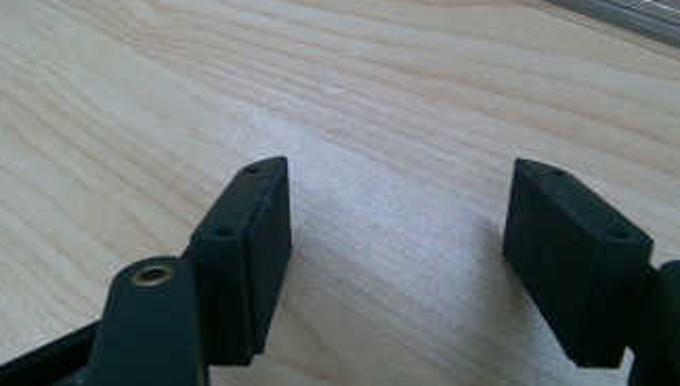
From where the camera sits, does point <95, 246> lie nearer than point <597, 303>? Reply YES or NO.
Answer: NO.
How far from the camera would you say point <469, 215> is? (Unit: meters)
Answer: Approx. 0.110 m.
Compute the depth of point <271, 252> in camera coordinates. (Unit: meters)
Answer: Approx. 0.079 m.
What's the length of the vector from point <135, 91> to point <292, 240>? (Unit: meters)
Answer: Approx. 0.067 m.
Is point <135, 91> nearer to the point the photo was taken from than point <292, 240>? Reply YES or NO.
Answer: NO.
